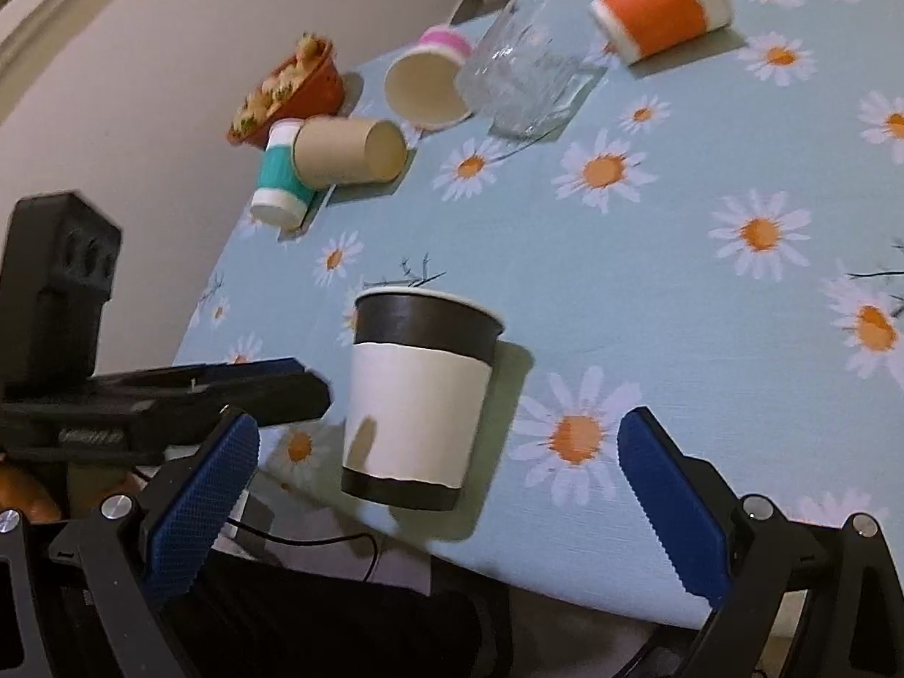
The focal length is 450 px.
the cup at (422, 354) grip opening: 58 mm
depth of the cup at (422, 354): 181 mm
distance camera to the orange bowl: 485 mm
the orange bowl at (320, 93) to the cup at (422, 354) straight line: 420 mm
